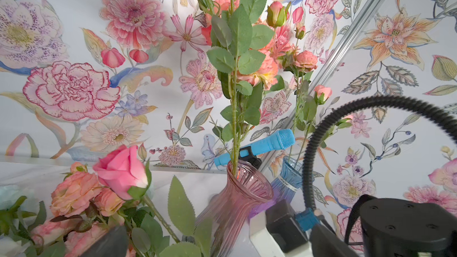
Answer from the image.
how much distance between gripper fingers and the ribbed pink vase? 223 mm.
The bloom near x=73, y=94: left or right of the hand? Left.
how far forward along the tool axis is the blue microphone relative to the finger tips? 351 mm.
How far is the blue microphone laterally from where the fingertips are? Right by 155 mm.
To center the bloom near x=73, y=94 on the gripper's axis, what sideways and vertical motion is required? Left by 307 mm; down by 33 mm.
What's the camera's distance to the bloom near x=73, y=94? 401 mm.
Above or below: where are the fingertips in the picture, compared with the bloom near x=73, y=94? Below.
